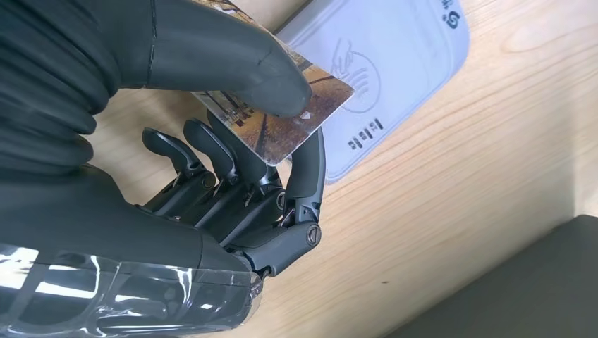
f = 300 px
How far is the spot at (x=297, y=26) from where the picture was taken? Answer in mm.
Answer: Approximately 166 mm.
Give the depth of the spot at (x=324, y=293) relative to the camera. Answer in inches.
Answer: Approximately 10.4 in.
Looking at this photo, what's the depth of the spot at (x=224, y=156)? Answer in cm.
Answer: Approximately 15.2 cm.
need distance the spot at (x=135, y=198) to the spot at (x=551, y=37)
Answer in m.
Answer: Approximately 0.321 m.
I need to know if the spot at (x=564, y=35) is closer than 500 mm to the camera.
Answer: Yep.
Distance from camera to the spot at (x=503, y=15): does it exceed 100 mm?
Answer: Yep.
